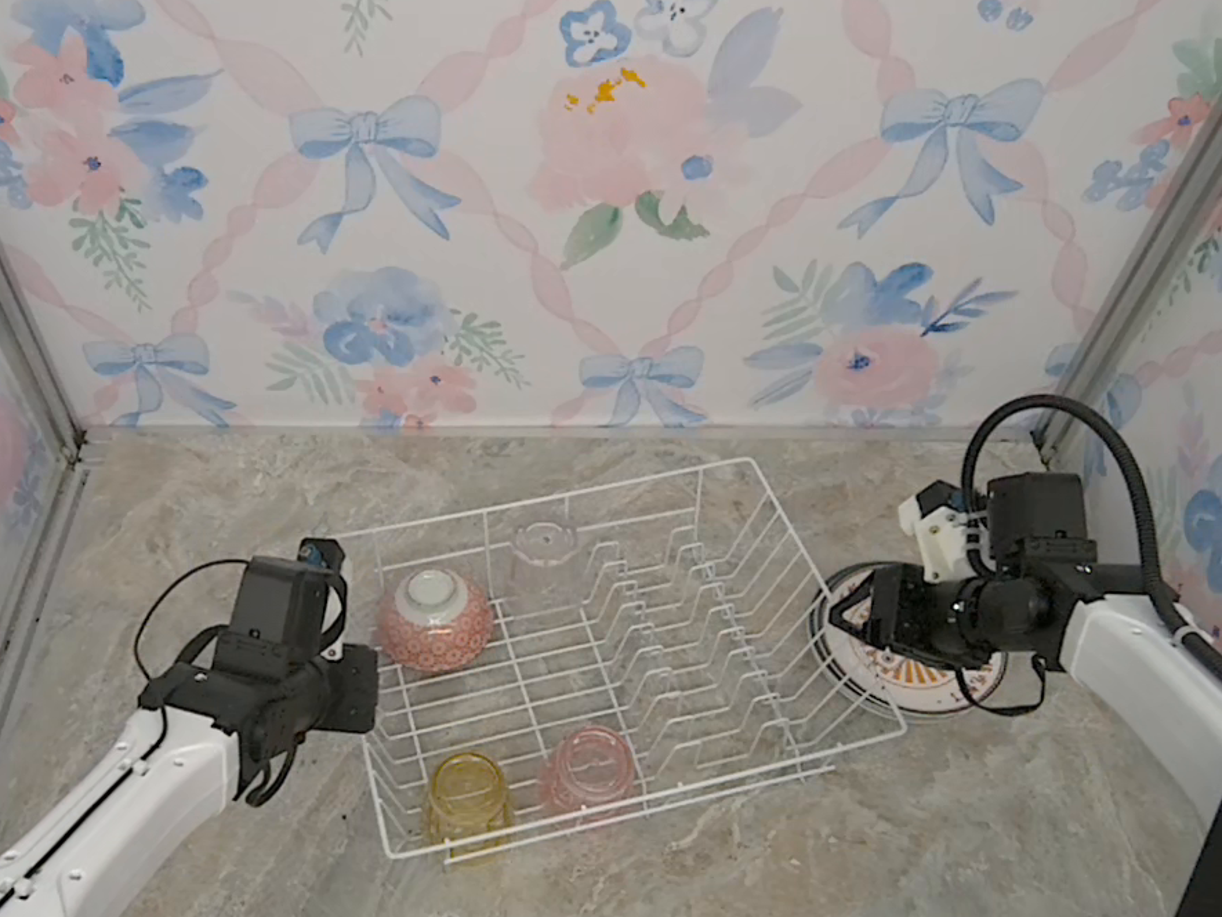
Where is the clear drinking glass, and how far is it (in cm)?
(557, 561), 97.4 cm
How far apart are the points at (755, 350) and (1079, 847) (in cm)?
59.9
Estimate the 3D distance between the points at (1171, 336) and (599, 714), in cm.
71.6
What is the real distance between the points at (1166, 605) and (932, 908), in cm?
39.3
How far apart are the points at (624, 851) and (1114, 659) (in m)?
0.446
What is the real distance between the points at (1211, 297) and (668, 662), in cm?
62.9
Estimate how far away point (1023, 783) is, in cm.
95.1
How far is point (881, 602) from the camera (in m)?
0.826
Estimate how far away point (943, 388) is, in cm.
122.5
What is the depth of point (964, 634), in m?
0.776
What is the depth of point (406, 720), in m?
0.969
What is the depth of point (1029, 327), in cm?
115.8
